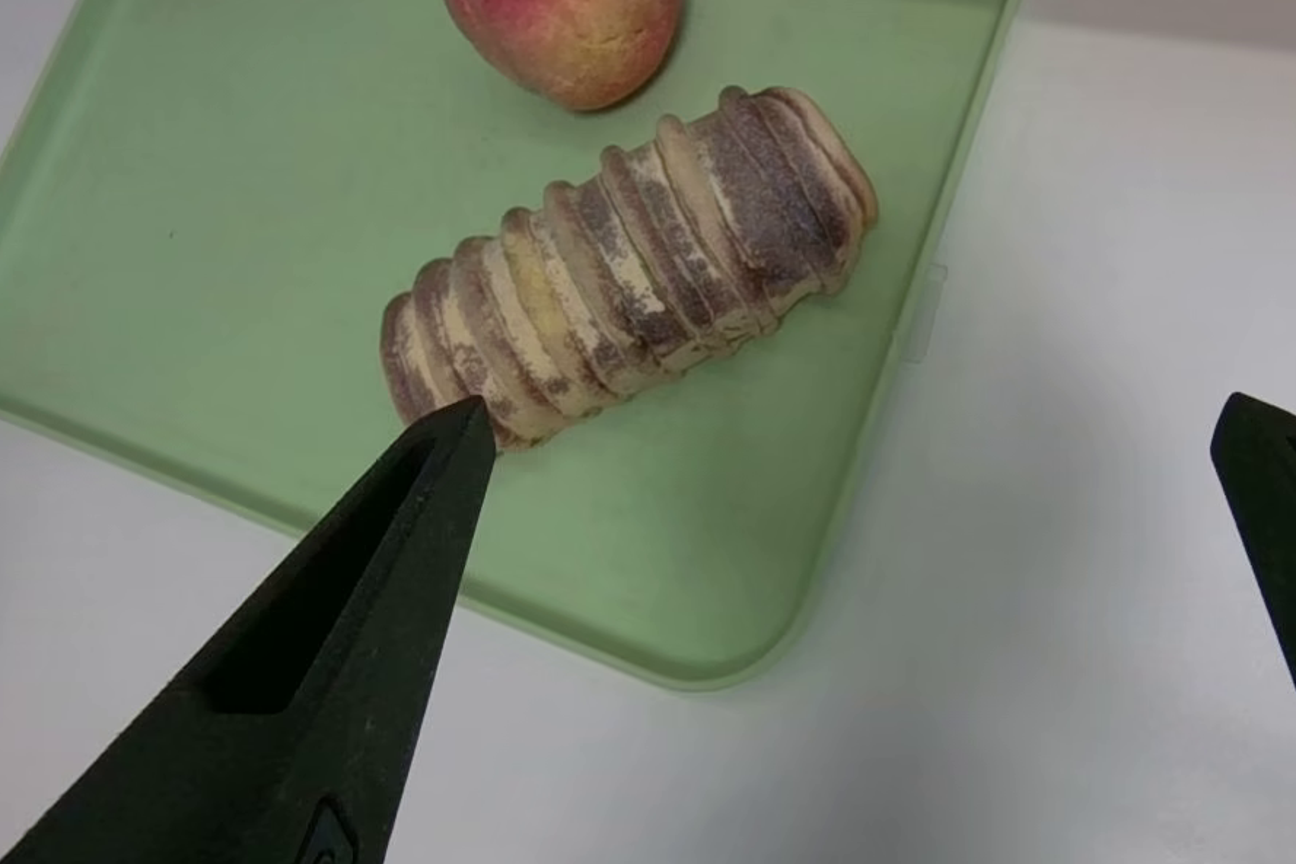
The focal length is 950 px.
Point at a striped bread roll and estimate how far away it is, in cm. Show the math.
Position in the image: (630, 264)
Endpoints: (391, 397), (852, 155)
Size in the image = √((852 - 391)² + (397 - 155)²) = 521 px
True size ≈ 14.8 cm
Depth = focal length × true size / size in the image = 950 × 14.8 / 521 = 27.0 cm
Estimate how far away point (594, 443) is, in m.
0.29
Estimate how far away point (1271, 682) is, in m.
0.23
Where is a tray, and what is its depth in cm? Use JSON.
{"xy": [194, 229], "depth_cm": 35.8}
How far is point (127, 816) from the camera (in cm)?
6.4
